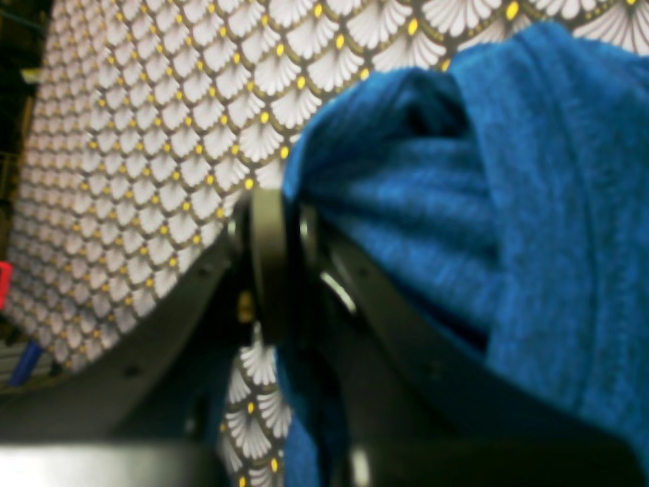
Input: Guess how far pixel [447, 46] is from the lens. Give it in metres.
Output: The depth is 0.161 metres.
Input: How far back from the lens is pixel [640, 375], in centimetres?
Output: Close to 10.1 centimetres.
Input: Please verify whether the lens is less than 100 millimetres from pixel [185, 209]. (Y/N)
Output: N
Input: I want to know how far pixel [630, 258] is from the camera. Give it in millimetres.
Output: 101 millimetres, roughly.
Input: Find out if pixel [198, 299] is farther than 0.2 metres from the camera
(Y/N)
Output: N
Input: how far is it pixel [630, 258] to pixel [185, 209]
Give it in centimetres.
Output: Estimated: 22.7 centimetres.
